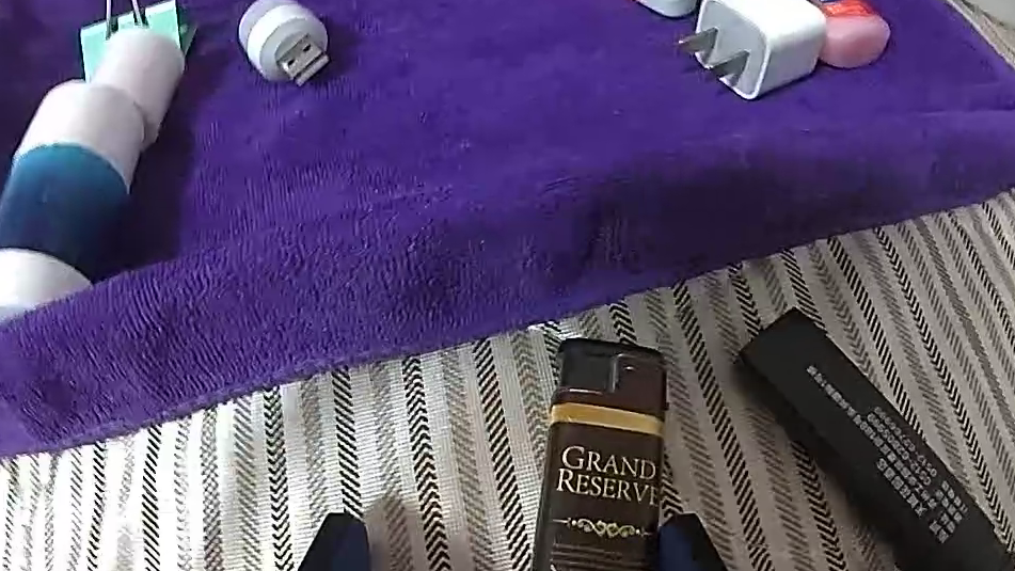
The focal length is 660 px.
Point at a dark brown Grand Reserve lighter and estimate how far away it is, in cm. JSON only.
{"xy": [592, 567], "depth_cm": 11.2}
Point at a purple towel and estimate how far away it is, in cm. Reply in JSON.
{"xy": [509, 148], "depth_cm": 16.2}
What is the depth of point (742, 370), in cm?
13.8
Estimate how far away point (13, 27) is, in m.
0.179
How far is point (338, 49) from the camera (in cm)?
18.4
